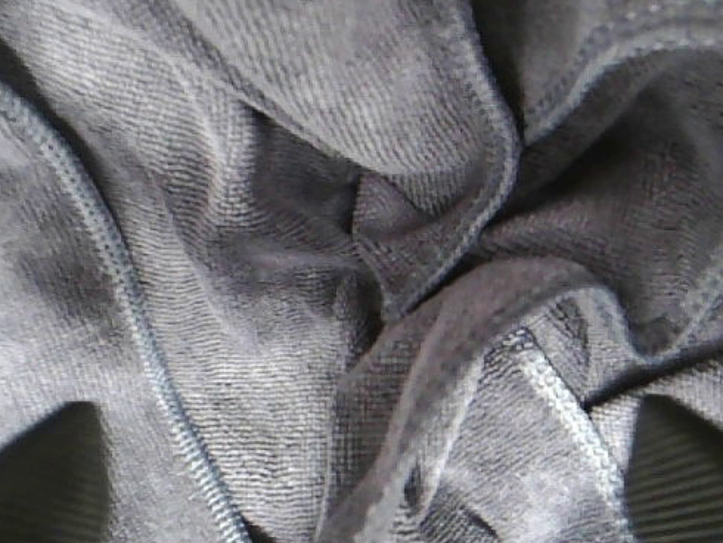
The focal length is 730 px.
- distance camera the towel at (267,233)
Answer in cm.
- 16.0 cm
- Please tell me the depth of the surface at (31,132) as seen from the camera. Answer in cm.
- 14.9 cm
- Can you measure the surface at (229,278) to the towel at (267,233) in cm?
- 1.5 cm
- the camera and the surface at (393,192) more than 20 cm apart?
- no
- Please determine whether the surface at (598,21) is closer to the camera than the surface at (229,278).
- yes
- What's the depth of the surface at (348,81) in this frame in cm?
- 11.7 cm
